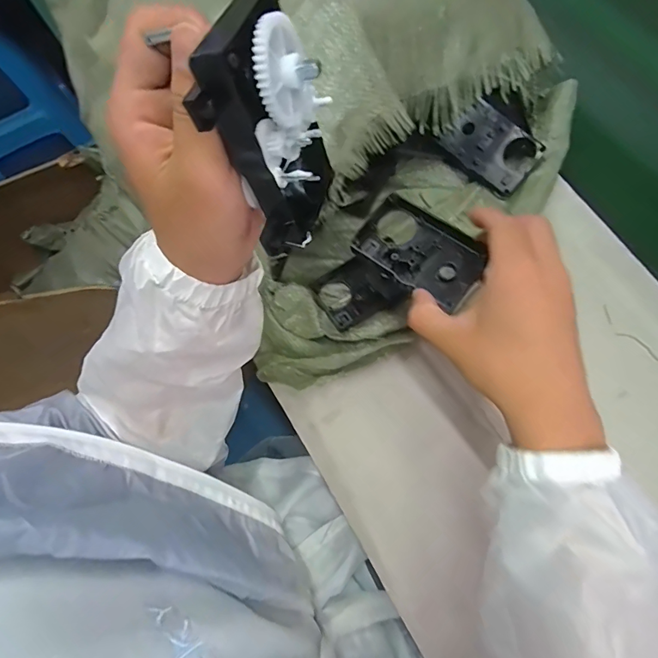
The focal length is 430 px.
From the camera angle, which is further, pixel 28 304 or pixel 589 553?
pixel 28 304

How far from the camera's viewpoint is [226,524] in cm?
33.4

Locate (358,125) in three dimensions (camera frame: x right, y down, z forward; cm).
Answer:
(2.5, -17.2, 36.2)

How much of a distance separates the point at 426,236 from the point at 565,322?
0.132m

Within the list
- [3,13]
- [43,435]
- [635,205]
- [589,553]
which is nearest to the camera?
[589,553]

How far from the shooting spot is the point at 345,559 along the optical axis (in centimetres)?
42.5

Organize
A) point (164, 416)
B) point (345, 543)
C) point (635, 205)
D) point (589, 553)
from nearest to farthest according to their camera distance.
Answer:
point (589, 553), point (164, 416), point (345, 543), point (635, 205)

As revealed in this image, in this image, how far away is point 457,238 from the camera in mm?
349

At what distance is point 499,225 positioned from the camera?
0.955ft

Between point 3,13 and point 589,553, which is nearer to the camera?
point 589,553

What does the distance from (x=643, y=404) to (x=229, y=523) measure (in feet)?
1.313

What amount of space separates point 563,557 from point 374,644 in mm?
261

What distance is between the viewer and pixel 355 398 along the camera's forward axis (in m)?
0.433

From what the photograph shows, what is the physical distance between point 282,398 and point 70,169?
33.91 inches

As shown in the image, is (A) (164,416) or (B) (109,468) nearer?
(B) (109,468)

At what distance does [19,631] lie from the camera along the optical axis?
0.174 m

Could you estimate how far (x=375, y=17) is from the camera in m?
0.356

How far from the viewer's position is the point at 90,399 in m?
0.310

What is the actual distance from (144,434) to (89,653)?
15.9 centimetres

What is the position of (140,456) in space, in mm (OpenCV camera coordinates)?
(-133, 90, 304)

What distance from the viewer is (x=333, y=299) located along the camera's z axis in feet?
1.481

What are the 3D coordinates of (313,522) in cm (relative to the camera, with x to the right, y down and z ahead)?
(-1.7, 20.6, 45.7)

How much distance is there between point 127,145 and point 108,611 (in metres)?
0.219
